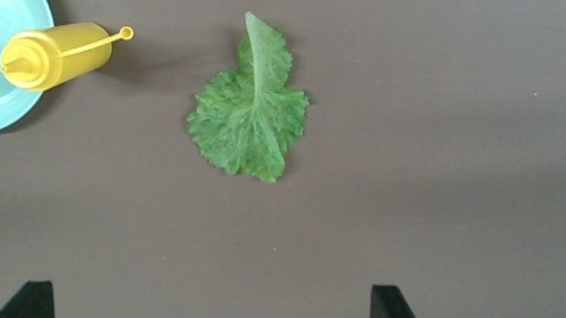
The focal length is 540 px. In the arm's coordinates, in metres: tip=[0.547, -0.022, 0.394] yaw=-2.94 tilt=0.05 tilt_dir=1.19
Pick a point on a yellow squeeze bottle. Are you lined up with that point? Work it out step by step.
Yellow squeeze bottle: pixel (41, 57)
Going straight down, the gripper lands at: (250, 99)
Error right in the picture ≈ -0.151 m
Error up in the picture ≈ 0.053 m
Picture right, in the arm's axes = (cos(yaw), sin(yaw)) = (cos(-2.94), sin(-2.94)) = (-0.980, -0.200)
Picture up, in the arm's axes = (-sin(yaw), cos(yaw)) = (0.200, -0.980)
Move = error right × picture right + error up × picture up = -0.151 × (-0.980, -0.200) + 0.053 × (0.200, -0.980) = (0.159, -0.022) m
New position = tip + move = (0.547, -0.022) + (0.159, -0.022) = (0.706, -0.044) m
Distance to move = √(0.159² + (-0.022)²) = 0.161 m
Lined up (within 0.02 m)? 0.161 ≥ 0.02, so no
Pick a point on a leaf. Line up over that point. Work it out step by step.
Leaf: pixel (247, 119)
Going straight down, the gripper lands at: (250, 99)
Error right in the picture ≈ -0.003 m
Error up in the picture ≈ -0.021 m
Picture right, in the arm's axes = (cos(yaw), sin(yaw)) = (cos(-2.94), sin(-2.94)) = (-0.980, -0.200)
Picture up, in the arm's axes = (-sin(yaw), cos(yaw)) = (0.200, -0.980)
Move = error right × picture right + error up × picture up = -0.003 × (-0.980, -0.200) + (-0.021) × (0.200, -0.980) = (-0.001, 0.021) m
New position = tip + move = (0.547, -0.022) + (-0.001, 0.021) = (0.546, -0.001) m
Distance to move = √((-0.001)² + 0.021²) = 0.021 m
Lined up before moving (within 0.02 m)? 0.021 ≥ 0.02, so no
